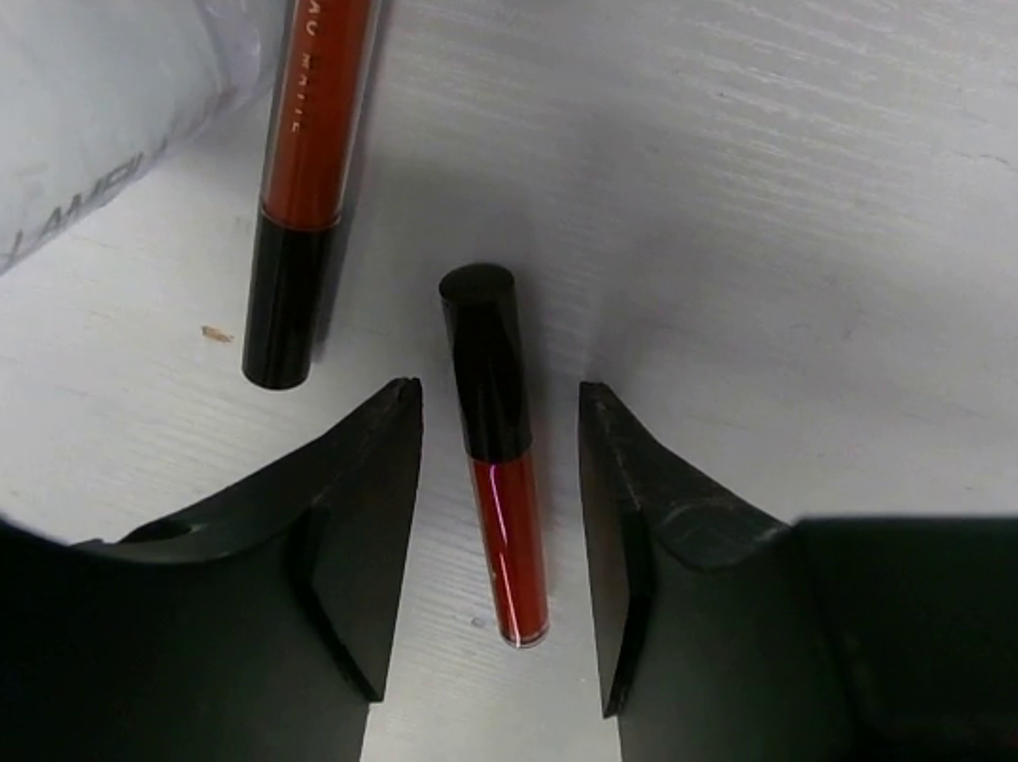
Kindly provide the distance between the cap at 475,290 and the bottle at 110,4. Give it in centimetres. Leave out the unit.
6.9
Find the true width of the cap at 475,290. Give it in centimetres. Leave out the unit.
1.3
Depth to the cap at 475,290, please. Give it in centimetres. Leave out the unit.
13.1
